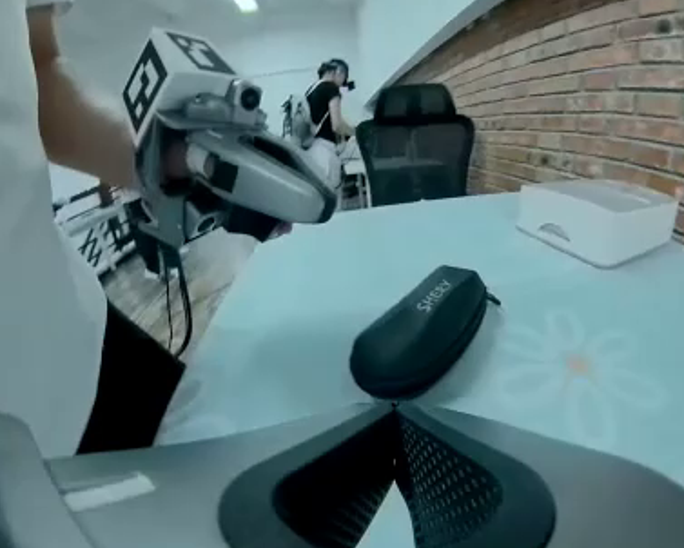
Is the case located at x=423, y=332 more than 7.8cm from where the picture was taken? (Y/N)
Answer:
Y
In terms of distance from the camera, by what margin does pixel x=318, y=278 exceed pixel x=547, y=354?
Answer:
approx. 21.1cm
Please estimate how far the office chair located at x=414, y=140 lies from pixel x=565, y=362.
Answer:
approx. 114.1cm
